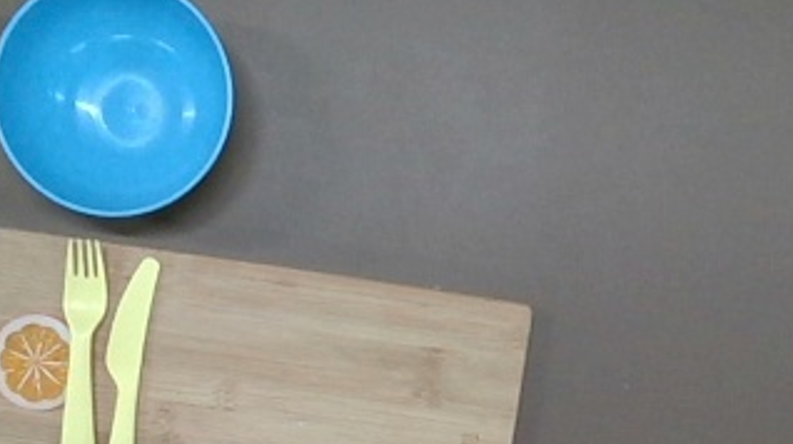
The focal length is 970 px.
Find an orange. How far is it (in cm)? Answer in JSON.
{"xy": [33, 345], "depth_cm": 58.2}
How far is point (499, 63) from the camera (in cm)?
59.3
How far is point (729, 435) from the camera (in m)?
0.62
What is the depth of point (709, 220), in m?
0.61
